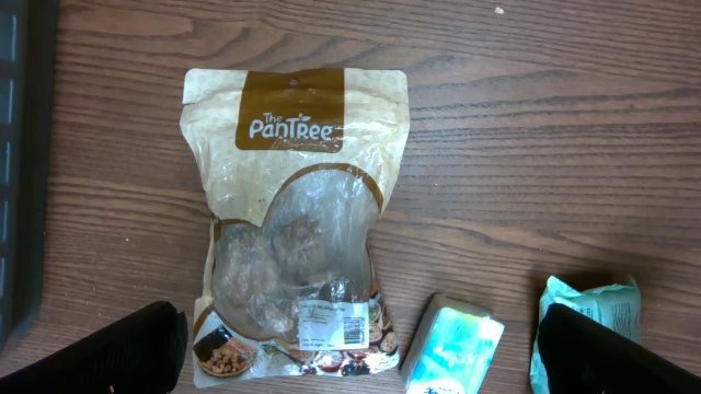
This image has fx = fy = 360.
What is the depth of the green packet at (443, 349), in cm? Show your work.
Real span ~ 5.7 cm
Endpoints: (414, 338), (488, 368)
Span in pixels = sqrt((488 - 414)**2 + (368 - 338)**2) = 80 px
Distance from the camera = focal length * real span / span in pixels = 360 * 5.7 / 80 = 25.6 cm
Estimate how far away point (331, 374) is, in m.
0.262
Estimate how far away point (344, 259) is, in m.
0.243
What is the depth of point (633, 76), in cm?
25.8
